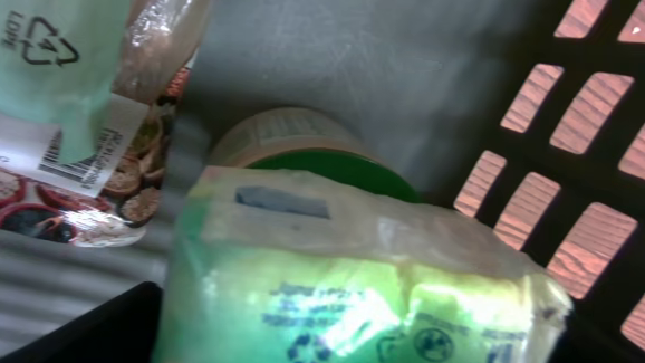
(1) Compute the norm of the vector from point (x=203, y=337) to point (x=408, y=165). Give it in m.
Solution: 0.124m
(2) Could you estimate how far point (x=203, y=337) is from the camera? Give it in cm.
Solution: The camera is 4.7cm from point (x=203, y=337).
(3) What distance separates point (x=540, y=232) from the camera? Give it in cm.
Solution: Approximately 11.0cm.
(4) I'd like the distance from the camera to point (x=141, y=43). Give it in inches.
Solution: Its depth is about 3.7in.
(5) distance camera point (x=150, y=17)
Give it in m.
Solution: 0.092m.
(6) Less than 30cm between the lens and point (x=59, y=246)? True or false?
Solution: true
